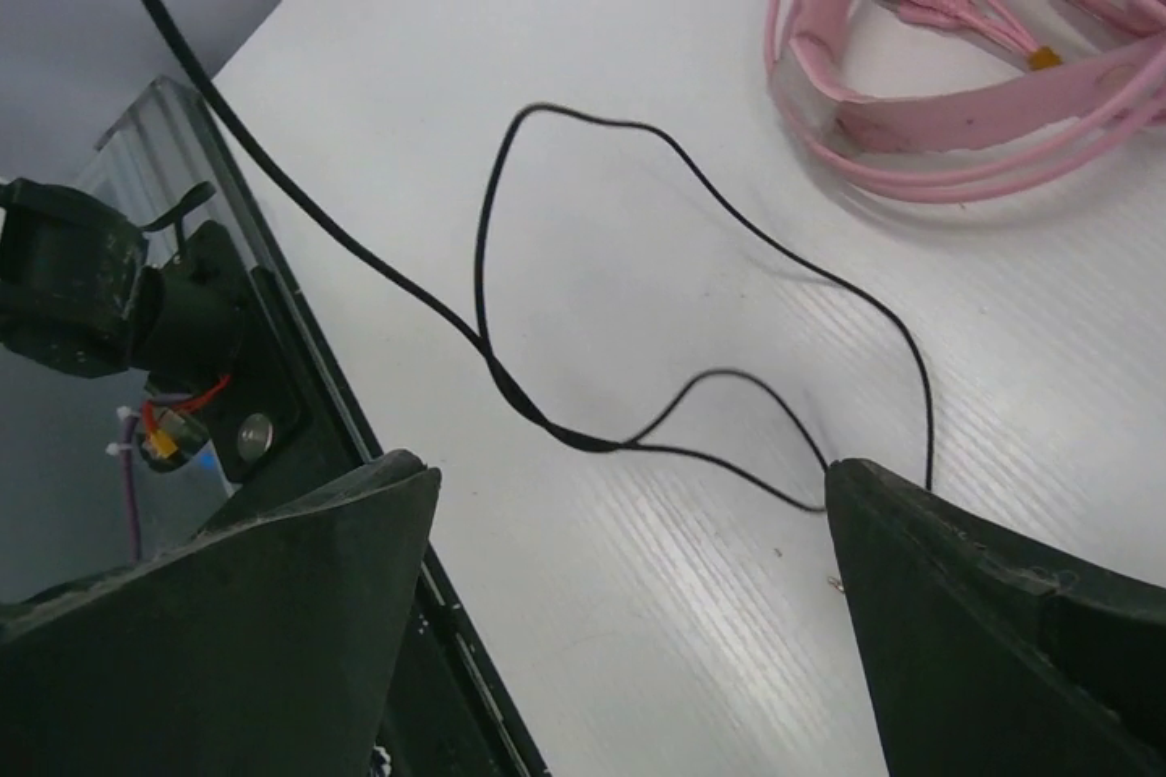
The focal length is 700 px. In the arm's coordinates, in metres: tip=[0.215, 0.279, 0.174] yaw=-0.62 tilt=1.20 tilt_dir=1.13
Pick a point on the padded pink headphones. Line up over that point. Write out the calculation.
Padded pink headphones: at (1114, 89)
Spot straight below the gripper: (792, 532)
Gap right in the image ~ 0.135 m
Gap up in the image ~ 0.150 m
Image right, in the arm's axes = (cos(yaw), sin(yaw)) = (cos(-0.62), sin(-0.62)) = (0.814, -0.581)
Image up, in the arm's axes = (-sin(yaw), cos(yaw)) = (0.581, 0.814)
Move = gap right * image right + gap up * image up = 0.135 * (0.814, -0.581) + 0.150 * (0.581, 0.814) = (0.197, 0.044) m
Goal = tip + move = (0.215, 0.279) + (0.197, 0.044) = (0.412, 0.323) m
Length of the move = sqrt(0.197**2 + 0.044**2) = 0.202 m
Lined up before the move (within 0.02 m)? 0.202 >= 0.02, so no
